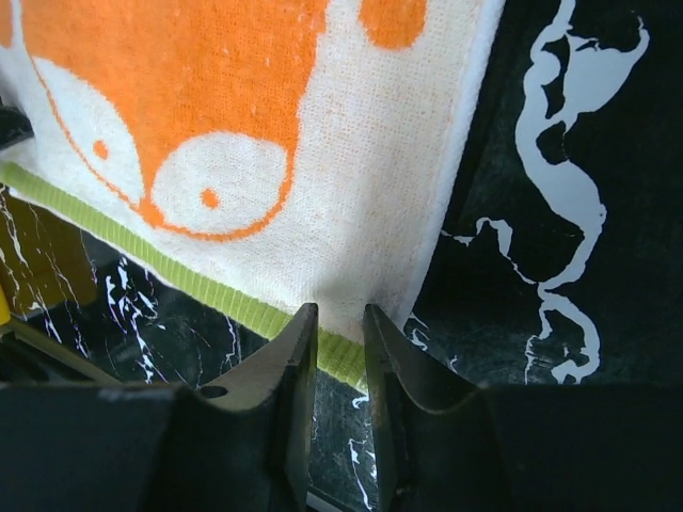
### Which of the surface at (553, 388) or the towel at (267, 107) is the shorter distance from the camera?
surface at (553, 388)

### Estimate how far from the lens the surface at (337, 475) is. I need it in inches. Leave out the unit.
8.0

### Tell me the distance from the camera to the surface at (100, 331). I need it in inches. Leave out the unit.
10.9

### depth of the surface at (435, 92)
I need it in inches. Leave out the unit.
4.4

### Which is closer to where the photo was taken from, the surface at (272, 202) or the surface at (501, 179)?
surface at (501, 179)

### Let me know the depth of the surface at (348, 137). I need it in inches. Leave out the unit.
5.0

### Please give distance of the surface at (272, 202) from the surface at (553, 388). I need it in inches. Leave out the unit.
5.0

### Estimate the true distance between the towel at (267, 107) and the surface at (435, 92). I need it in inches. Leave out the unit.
2.2

